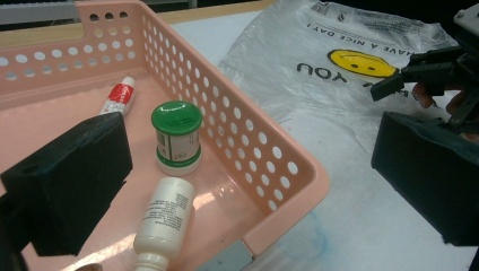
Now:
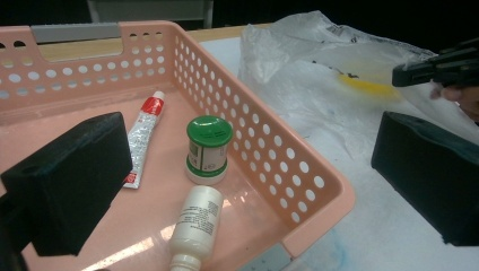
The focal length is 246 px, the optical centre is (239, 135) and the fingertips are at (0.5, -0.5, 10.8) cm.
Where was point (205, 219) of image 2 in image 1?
[171, 213]
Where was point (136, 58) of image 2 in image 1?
[100, 41]
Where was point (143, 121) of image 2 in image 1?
[110, 110]
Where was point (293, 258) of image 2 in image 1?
[255, 255]
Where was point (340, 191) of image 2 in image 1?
[313, 177]
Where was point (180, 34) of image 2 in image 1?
[146, 13]
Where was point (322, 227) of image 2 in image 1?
[291, 218]
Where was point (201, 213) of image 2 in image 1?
[168, 208]
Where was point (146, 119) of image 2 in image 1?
[113, 108]
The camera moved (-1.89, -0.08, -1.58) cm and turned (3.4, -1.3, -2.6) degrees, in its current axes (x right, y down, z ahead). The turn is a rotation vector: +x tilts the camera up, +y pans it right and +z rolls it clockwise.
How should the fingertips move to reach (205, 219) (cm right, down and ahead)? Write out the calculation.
Match in image 1: (171, 213)
Lens distortion: small
Without the rotation = (171, 213) rotated by (-3.4, 1.3, 2.6) degrees = (172, 226)
Shift in x = 172 − 205 = -33 px
Pixels from centre = 172 − 239 = -67 px
Depth = (focal length × move right − pixels from centre × move ahead) / shift = (246 × (-1.89) − (-67) × (-1.58)) / (-33) = (-464.94 − 105.86) / (-33) = -570.8 / (-33) = 17.3 cm
Right of the camera = (x − centre x) × depth / focal length = (205 − 239) × 17.3 / 246 = -2.4 cm
Down from the camera = (y − centre y) × depth / focal length = (219 − 135) × 17.3 / 246 = 5.9 cm
From the fingertips = (right, down, depth) − fingertips = (-2.4, 5.9, 17.3) − (0.5, -0.5, 10.8) = (-2.9, 6.4, 6.5) cm
Would closing now pinch that exact spot? no
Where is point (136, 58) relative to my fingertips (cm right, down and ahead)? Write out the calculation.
Match in image 1: (100, 41)
Lens distortion: small
Without the rotation = (100, 41) rotated by (-3.4, 1.3, 2.6) degrees = (114, 53)
Shift in x = 114 − 136 = -22 px
Pixels from centre = 114 − 239 = -125 px
Depth = (focal length × move right − pixels from centre × move ahead) / shift = (246 × (-1.89) − (-125) × (-1.58)) / (-22) = (-464.94 − 197.5) / (-22) = -662.44 / (-22) = 30.1 cm
Right of the camera ≈ -12.8 cm
Down from the camera ≈ -9.6 cm
From the fingertips = (right, down, depth) − fingertips = (-12.8, -9.6, 30.1) − (0.5, -0.5, 10.8) = (-13.3, -9.1, 19.3) cm
Would closing now pinch that exact spot? no
